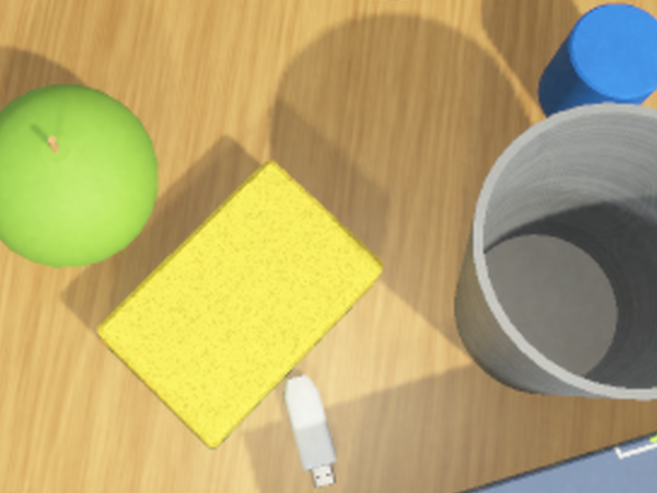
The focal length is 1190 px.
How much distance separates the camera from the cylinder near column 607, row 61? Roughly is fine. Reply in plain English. The depth is 44 cm.
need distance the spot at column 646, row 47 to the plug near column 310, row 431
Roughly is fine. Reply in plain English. Roughly 18 cm.
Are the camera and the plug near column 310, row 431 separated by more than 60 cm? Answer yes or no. no
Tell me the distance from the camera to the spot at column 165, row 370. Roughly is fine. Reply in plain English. Approximately 41 cm.
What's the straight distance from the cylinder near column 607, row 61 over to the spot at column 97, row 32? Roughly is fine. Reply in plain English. roughly 20 cm
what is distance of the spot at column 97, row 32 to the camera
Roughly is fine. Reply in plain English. 47 cm or so.
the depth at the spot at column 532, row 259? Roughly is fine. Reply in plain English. Maybe 46 cm.
